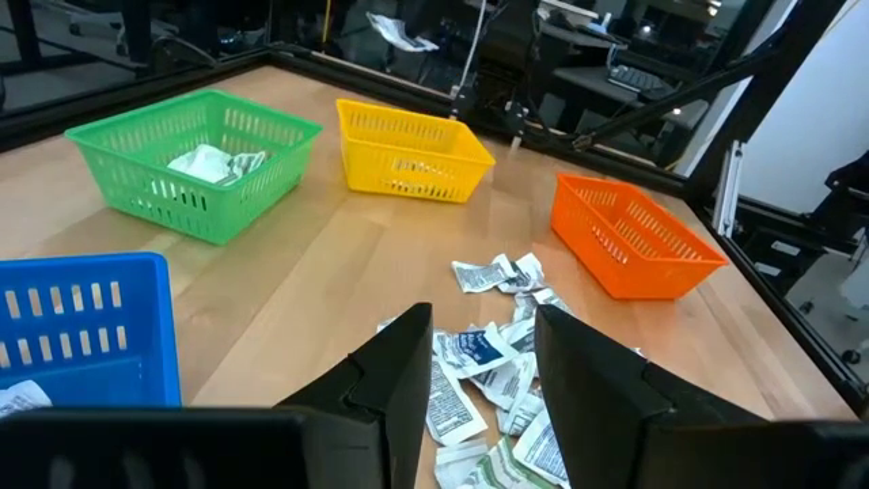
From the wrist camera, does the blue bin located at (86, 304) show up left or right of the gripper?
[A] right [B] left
[B] left
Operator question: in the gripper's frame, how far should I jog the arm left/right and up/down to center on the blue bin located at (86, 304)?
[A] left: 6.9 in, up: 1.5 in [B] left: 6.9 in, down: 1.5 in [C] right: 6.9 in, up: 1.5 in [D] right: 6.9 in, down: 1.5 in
[B] left: 6.9 in, down: 1.5 in
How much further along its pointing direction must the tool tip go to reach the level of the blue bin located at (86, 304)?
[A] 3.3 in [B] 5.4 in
[A] 3.3 in
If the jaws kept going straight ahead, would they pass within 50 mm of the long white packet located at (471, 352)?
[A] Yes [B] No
[B] No
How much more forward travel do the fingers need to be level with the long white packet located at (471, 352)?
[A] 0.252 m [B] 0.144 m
[B] 0.144 m
